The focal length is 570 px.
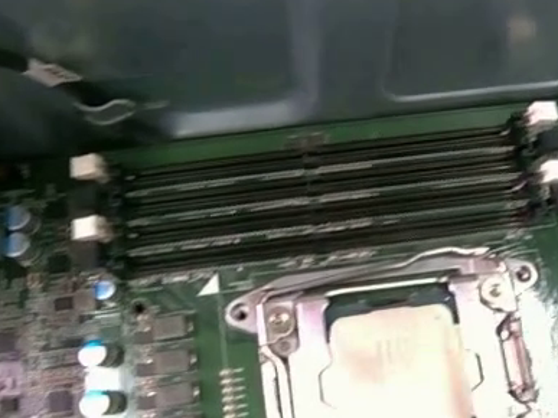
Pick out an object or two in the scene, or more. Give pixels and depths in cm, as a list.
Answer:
- cpu cover [294,375]: 17.2 cm

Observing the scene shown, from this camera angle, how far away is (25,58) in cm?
16.3

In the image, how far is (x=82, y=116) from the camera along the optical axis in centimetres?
18.9

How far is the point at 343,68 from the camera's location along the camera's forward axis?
0.18 m

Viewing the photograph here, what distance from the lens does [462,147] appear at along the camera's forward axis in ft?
0.64

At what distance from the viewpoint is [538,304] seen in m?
0.18

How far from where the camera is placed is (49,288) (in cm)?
19.2

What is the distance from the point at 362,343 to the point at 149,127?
4.01 inches

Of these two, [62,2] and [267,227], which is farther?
[267,227]

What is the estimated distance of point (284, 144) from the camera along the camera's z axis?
202mm

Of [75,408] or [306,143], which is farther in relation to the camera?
[306,143]

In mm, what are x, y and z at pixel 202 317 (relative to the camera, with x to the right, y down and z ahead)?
(-24, 35, 186)

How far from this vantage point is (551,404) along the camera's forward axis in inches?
6.59

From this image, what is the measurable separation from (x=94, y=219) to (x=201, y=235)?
0.108 ft

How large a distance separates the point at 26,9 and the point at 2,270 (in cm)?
8.8

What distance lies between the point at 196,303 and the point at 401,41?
0.10 m

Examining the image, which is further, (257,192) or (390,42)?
(257,192)

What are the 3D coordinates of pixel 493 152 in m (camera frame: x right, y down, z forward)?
(0.074, -0.020, 0.193)
